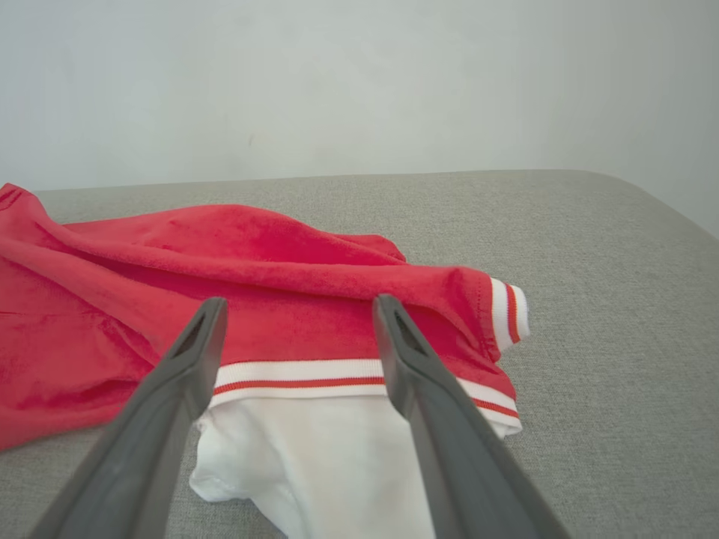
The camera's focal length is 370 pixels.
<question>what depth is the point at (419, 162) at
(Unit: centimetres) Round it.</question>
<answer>64 cm.</answer>
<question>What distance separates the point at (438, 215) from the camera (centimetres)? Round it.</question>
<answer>Depth: 36 cm.</answer>
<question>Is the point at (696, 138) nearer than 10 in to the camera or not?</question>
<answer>No.</answer>
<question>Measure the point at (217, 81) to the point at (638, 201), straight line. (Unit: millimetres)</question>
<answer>Roughly 571 mm.</answer>
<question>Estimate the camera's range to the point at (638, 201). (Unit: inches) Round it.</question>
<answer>It's about 17 in away.</answer>
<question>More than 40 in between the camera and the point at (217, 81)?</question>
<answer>No.</answer>
